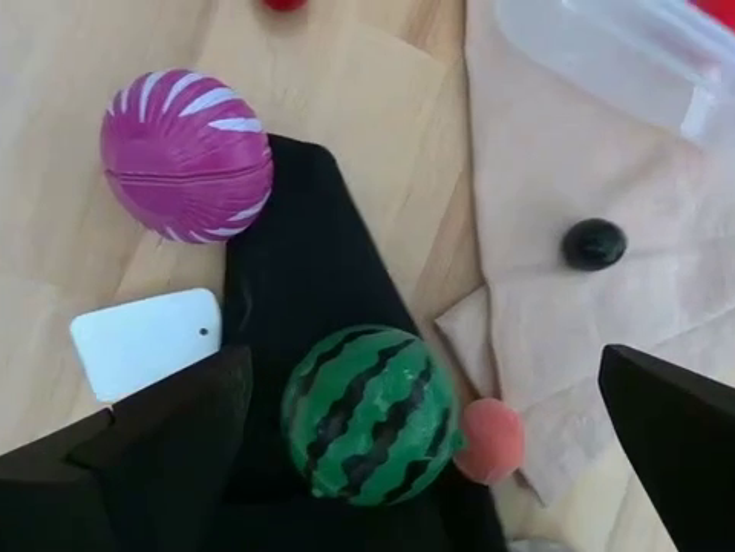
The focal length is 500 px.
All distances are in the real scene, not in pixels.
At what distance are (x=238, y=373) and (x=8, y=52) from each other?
15.6 cm

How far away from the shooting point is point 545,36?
222mm

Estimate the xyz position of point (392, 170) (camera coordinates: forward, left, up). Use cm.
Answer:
(20.9, -1.1, 4.4)

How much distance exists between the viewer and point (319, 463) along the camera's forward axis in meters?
0.158

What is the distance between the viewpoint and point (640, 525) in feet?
0.882

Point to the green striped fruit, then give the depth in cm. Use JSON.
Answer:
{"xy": [368, 414], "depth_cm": 15.4}

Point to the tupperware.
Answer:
(666, 77)

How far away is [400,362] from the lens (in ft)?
0.534

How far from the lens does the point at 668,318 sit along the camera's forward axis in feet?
0.808

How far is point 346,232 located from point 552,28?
133mm

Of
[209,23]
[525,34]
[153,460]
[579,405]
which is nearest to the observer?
[153,460]

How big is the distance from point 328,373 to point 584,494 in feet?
0.586

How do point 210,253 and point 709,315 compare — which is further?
point 709,315

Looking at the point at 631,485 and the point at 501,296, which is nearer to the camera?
the point at 501,296

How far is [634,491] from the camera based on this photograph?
0.871 ft

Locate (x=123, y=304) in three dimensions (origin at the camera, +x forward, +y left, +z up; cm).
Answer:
(18.7, 9.0, -1.0)

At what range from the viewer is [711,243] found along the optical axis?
24.9 cm

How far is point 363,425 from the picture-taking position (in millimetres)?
153

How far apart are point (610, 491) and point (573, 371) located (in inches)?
3.28
